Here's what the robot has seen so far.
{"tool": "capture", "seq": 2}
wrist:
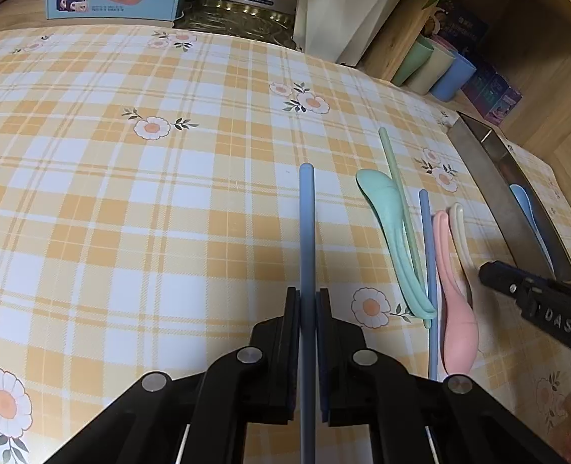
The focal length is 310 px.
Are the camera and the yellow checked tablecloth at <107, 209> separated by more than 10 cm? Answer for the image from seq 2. Yes
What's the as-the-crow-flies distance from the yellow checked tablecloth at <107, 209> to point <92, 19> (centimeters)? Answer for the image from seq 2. 44.2 cm
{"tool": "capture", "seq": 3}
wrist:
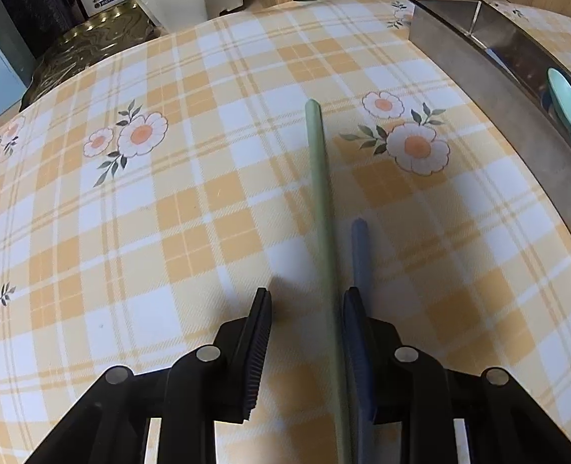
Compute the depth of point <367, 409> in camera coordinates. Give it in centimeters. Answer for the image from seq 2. 6.4 cm
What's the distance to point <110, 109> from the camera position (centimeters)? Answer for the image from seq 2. 22.3 cm
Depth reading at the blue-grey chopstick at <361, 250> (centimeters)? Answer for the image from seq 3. 13.8 cm
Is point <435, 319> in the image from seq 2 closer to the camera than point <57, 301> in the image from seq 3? No
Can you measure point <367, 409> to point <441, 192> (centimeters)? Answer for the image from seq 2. 29.5 cm
